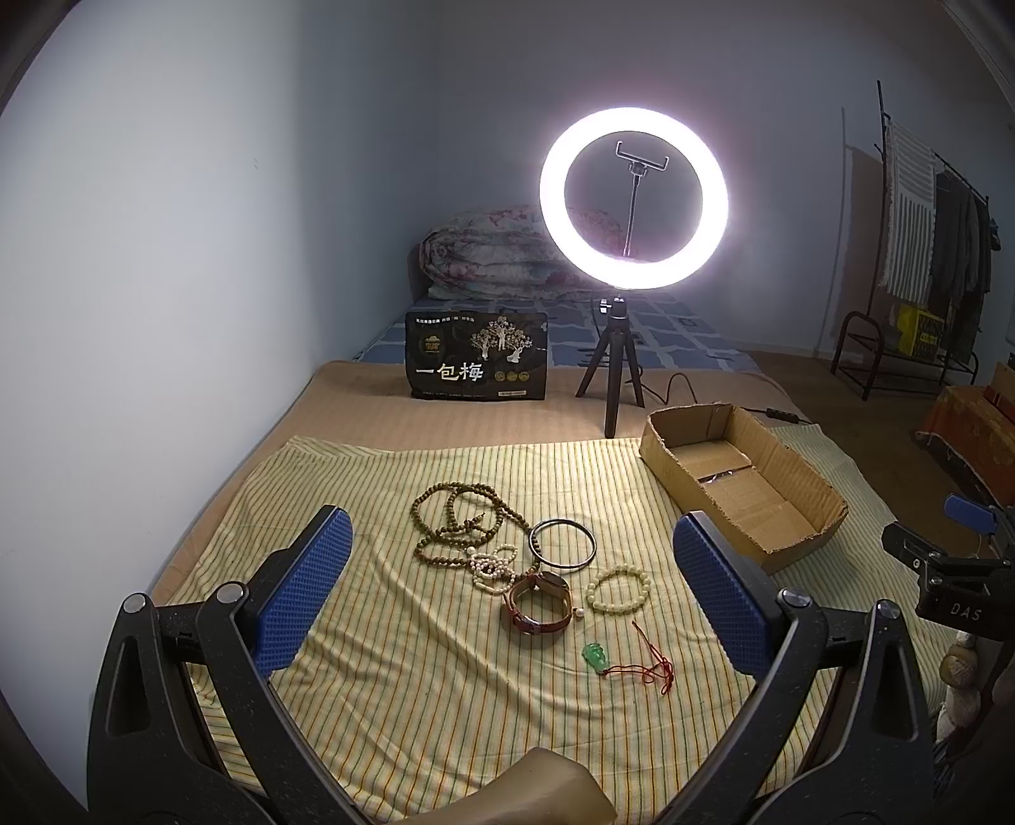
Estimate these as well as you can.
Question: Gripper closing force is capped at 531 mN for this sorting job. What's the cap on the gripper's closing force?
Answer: 531 mN

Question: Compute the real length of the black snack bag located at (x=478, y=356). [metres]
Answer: Somewhere around 0.240 m.

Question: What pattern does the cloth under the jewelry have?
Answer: It has thin, closely spaced stripes.

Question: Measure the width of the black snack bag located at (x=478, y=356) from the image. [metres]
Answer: My estimate is 0.151 m.

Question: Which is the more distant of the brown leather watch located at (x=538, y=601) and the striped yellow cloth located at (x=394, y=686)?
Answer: The brown leather watch is further.

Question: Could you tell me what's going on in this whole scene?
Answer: A gripper reaches over a covered surface where bracelets, beads, a watch and a small pendant are laid out. Behind them are an open container, a dark package and a bright ring light on a tripod. Folded bedding lies at the back of the room, and clothes hang on a rack to the right.

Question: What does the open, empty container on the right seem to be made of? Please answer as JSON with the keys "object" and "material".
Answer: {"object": "open container", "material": "cardboard"}

